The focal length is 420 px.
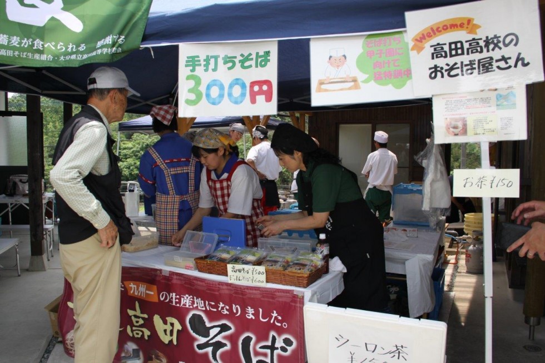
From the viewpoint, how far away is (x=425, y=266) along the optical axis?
2.96 m

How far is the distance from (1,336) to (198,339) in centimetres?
220

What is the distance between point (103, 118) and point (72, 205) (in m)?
0.52

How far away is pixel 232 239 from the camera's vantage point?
2779mm

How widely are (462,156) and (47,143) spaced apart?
1940 centimetres

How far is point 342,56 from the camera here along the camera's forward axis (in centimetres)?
218

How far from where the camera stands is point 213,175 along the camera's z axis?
10.4 ft

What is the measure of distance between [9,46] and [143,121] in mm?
6551

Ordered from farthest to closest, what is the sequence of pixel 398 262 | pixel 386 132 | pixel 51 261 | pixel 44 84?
pixel 386 132 → pixel 51 261 → pixel 44 84 → pixel 398 262

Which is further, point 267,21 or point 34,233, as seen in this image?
point 34,233

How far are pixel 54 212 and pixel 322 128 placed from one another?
6.17m

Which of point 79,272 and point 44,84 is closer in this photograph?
point 79,272

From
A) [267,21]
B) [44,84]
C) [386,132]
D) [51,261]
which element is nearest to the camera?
[267,21]

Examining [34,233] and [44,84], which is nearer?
[44,84]

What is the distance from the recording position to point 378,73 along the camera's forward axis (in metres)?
2.12

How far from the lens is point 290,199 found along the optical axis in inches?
369

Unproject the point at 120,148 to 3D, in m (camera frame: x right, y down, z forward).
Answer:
(-7.80, -1.72, 21.72)

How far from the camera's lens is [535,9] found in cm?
182

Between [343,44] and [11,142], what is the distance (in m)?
8.49

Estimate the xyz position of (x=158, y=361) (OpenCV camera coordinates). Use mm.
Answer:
(-718, 1128, 2650)

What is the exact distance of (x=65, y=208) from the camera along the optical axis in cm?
218

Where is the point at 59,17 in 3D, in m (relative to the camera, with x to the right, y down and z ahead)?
(-1.16, -0.89, 2.30)

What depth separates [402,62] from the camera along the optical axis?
6.82 feet
